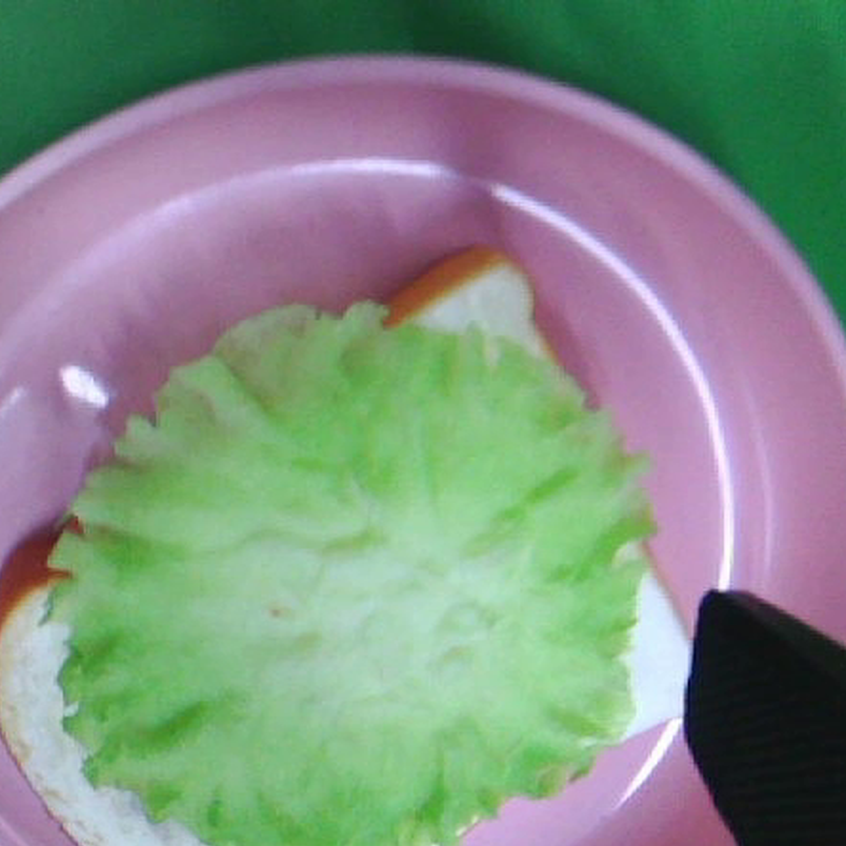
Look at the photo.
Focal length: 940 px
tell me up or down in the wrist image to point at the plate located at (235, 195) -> up
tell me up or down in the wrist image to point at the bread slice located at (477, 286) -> up
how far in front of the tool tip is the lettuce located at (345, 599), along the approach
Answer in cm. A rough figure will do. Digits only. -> 6
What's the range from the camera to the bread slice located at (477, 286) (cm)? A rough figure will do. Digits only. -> 17
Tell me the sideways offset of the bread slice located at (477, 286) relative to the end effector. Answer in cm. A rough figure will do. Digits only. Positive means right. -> +3
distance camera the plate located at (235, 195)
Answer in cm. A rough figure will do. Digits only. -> 17
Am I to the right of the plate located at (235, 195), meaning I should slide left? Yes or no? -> Yes.
